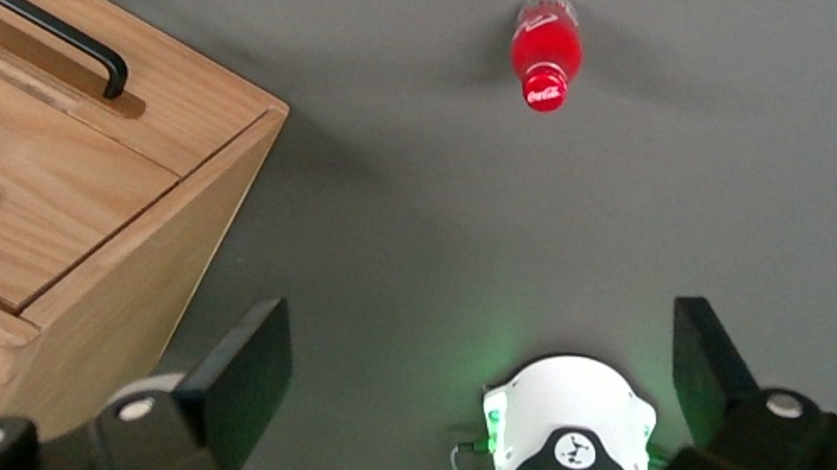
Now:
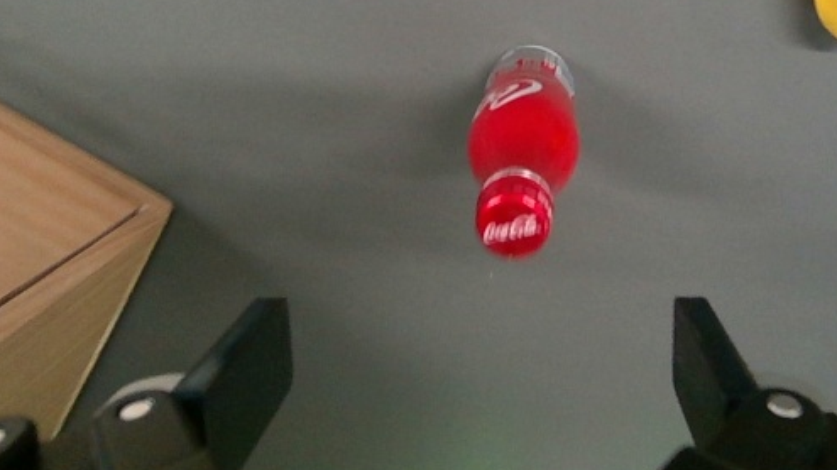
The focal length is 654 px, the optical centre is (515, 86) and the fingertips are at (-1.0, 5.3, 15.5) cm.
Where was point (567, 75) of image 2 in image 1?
[573, 12]
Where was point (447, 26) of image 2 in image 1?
out of view
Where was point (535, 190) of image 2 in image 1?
[557, 73]
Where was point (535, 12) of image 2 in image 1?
out of view
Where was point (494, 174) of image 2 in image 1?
[531, 66]
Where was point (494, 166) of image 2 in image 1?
[531, 61]
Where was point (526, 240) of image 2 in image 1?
[553, 100]
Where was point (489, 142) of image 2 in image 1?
[526, 48]
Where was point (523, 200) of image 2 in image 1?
[550, 78]
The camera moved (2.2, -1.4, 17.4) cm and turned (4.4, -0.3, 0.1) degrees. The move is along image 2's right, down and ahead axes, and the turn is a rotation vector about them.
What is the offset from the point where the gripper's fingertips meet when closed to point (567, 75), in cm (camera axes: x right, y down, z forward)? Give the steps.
Same point in image 1: (573, 12)
Lens distortion: small
Corrected for the turn = (573, 12) rotated by (-4.4, 0.3, -0.1) degrees = (576, 62)
Disparity in y = 62 − 75 = -13 px
Pixels from centre = 62 − 86 = -24 px
Depth = (focal length × move down − pixels from centre × move ahead) ÷ disparity = (654 × (-1.4) − (-24) × 17.4) ÷ (-13) = (-915.6 − (-417.6)) ÷ (-13) = -498 ÷ (-13) = 38.3 cm
Right of the camera = (x − centre x) × depth ÷ focal length = (567 − 515) × 38.3 ÷ 654 = 3.0 cm
Down from the camera = (y − centre y) × depth ÷ focal length = (75 − 86) × 38.3 ÷ 654 = -0.6 cm
Offset = (right, down, depth) − fingertips = (3.0, -0.6, 38.3) − (-1.0, 5.3, 15.5) = (4.0, -5.9, 22.8) cm
Between the fingers? no
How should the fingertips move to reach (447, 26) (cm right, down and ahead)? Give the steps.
Same point in image 1: out of view, so can't triangulate
Estimated depth ≈ 39.6 cm
Right of the camera = (x − centre x) × depth ÷ focal length = (447 − 515) × 39.6 ÷ 654 = -4.1 cm
Down from the camera = (y − centre y) × depth ÷ focal length = (26 − 86) × 39.6 ÷ 654 = -3.6 cm
Offset = (right, down, depth) − fingertips = (-4.1, -3.6, 39.6) − (-1.0, 5.3, 15.5) = (-3.1, -8.9, 24.1) cm
Between the fingers? no
